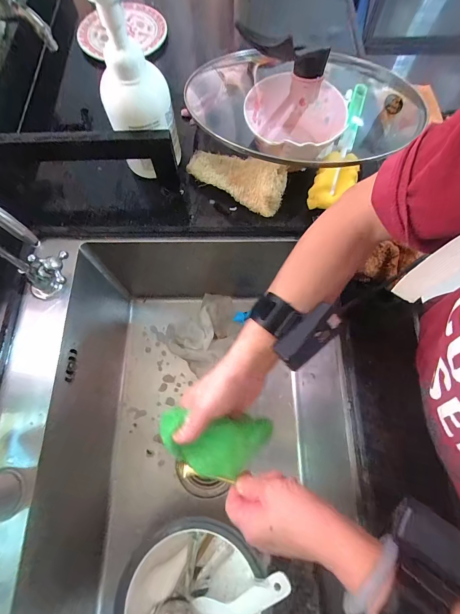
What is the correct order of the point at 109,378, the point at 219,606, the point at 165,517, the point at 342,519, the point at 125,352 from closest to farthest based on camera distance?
the point at 342,519
the point at 219,606
the point at 165,517
the point at 125,352
the point at 109,378

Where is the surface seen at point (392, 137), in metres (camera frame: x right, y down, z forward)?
(0.337, -0.350, 0.608)

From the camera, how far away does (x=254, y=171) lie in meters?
0.40

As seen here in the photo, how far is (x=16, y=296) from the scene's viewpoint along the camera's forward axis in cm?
39.7

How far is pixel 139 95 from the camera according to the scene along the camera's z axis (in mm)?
333

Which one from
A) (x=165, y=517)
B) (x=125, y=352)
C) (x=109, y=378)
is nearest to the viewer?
(x=165, y=517)

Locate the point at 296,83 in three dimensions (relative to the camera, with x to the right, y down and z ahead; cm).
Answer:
(9.3, -31.2, 41.0)

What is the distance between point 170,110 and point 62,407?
0.59 m

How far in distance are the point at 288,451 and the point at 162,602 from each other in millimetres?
378

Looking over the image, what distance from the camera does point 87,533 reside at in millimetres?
566

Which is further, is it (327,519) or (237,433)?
(237,433)

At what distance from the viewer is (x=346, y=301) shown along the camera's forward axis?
0.39 meters

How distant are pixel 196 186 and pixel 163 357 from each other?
32.5cm

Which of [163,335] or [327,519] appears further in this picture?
[163,335]

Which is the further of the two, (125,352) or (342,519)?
(125,352)

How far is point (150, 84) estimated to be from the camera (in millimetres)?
341

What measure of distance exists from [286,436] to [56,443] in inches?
19.96

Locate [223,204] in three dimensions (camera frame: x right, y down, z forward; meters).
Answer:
(-0.010, -0.147, 0.425)

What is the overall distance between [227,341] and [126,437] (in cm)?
25.1

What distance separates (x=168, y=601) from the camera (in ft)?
1.37

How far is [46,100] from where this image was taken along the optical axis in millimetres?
619

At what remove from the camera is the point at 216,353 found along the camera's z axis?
1.841 ft

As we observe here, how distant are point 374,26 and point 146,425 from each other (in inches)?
61.17
